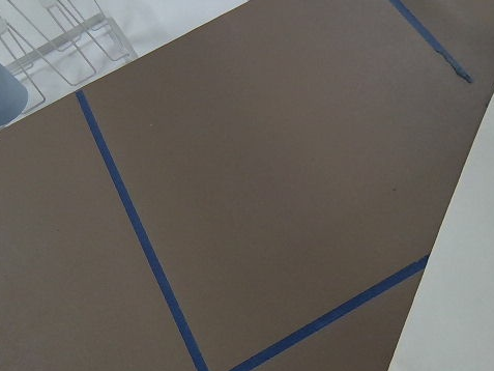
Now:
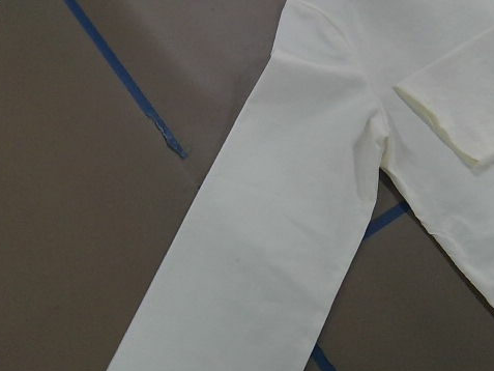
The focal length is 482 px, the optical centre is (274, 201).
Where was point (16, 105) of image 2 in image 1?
[337, 48]
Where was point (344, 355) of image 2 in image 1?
out of view
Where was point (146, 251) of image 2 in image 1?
[452, 151]
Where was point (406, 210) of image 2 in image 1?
out of view
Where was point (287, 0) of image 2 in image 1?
out of view
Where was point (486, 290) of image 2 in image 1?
out of view
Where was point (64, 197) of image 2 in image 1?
[385, 113]
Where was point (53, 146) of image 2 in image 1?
[370, 77]
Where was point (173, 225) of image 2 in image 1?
[470, 132]
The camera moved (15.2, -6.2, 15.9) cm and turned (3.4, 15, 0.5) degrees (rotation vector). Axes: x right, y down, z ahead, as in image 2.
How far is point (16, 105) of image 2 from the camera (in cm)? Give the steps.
Match in image 1: (337, 48)
Lens distortion: small
Corrected for the turn = (337, 48) rotated by (-3.4, -15, -0.5) degrees = (209, 79)
Disparity in x = 209 − 16 = 193 px
Pixels from centre = 209 − 274 = -65 px
Depth = (focal length × move right − pixels from centre × move ahead) / disparity = (482 × 15.2 − (-65) × 15.9) / 193 = (7326.4 − (-1033.5)) / 193 = 8359.9 / 193 = 43.3 cm
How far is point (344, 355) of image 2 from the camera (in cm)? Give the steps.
Match in image 1: out of view, so can't triangulate
Estimated depth ≈ 36.7 cm
